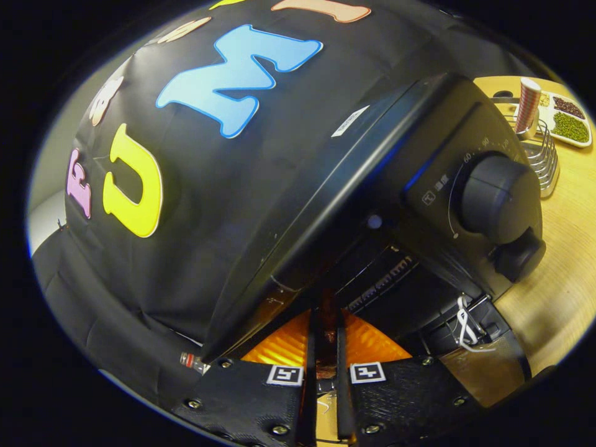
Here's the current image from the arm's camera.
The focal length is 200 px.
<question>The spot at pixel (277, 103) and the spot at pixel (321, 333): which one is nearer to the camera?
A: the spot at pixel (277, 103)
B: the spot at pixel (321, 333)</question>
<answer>B</answer>
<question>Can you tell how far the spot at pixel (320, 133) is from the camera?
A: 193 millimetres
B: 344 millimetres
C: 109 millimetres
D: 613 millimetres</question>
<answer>B</answer>
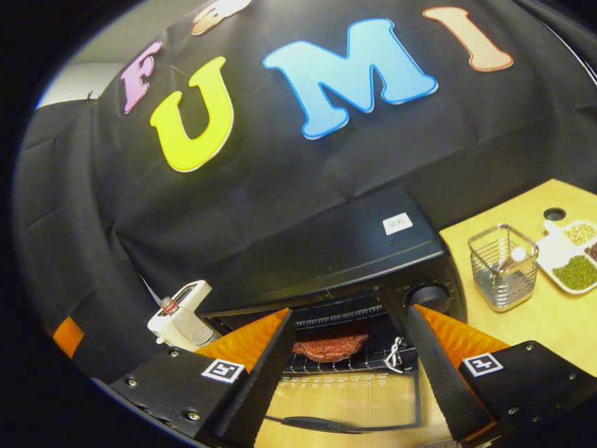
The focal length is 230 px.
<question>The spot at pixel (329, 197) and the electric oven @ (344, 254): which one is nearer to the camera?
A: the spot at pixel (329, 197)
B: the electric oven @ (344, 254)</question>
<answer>B</answer>
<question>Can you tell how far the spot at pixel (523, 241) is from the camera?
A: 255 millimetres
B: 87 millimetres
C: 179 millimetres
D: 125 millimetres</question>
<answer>A</answer>
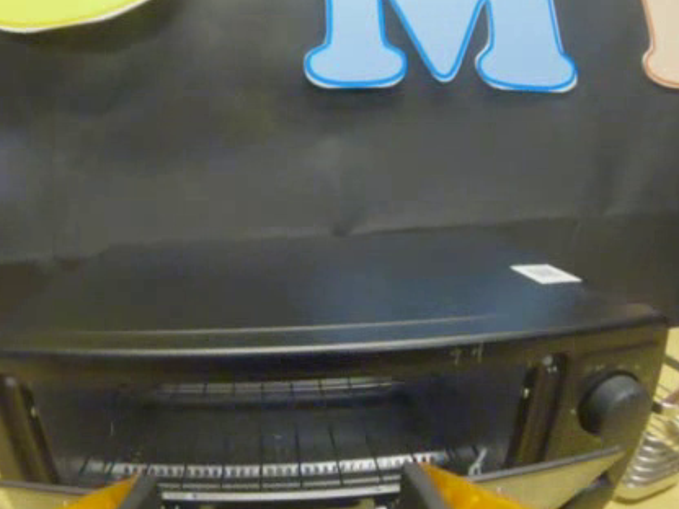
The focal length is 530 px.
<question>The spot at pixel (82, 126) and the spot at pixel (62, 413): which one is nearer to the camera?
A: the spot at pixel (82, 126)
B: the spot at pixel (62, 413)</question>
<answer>B</answer>
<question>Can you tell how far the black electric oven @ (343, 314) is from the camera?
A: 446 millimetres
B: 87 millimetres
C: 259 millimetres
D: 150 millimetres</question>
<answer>C</answer>
